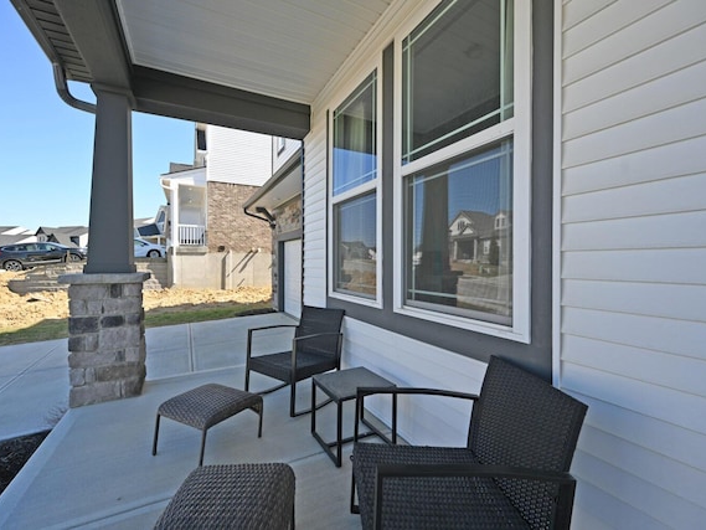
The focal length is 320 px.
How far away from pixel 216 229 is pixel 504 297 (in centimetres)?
1260

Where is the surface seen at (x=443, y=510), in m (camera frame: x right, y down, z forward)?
(0.35, 0.96, 1.24)

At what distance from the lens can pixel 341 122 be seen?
367cm

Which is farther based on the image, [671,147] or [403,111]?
[403,111]

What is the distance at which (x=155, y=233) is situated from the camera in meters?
23.6

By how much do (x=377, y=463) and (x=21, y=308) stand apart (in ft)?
36.0

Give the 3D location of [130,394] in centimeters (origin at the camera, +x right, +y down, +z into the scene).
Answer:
(-223, 129, 310)

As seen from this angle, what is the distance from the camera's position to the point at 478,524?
120 cm

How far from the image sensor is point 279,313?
8023 millimetres

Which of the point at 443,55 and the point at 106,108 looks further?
the point at 106,108

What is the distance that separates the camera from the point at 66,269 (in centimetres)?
1110

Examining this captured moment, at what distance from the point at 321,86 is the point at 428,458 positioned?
3884 mm

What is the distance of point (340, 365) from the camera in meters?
3.23

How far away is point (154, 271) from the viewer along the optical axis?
39.5 ft

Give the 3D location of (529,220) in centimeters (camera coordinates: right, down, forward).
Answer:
(87, -22, 160)

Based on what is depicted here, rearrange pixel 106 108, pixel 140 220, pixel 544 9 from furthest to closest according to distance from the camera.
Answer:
pixel 140 220 > pixel 106 108 > pixel 544 9

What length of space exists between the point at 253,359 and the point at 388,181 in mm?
2122

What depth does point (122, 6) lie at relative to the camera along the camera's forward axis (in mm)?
2534

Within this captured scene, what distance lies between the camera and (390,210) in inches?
105

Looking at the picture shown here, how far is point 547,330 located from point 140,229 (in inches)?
1134

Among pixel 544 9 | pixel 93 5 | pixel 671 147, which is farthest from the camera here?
pixel 93 5

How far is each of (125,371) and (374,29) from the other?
3.98 m

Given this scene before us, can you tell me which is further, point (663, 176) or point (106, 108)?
point (106, 108)
